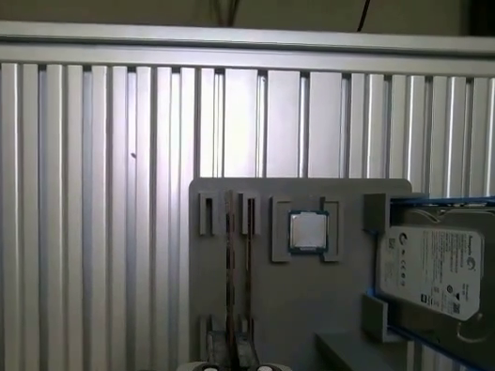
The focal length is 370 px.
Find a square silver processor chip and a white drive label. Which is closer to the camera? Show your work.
Square silver processor chip: at (307, 224), depth ~ 32.5 cm
White drive label: at (430, 266), depth ~ 26.5 cm
Depths: 26.5 < 32.5
Answer: white drive label
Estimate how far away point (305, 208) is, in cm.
33.3
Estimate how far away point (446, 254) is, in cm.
25.0
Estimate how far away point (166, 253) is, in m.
0.34
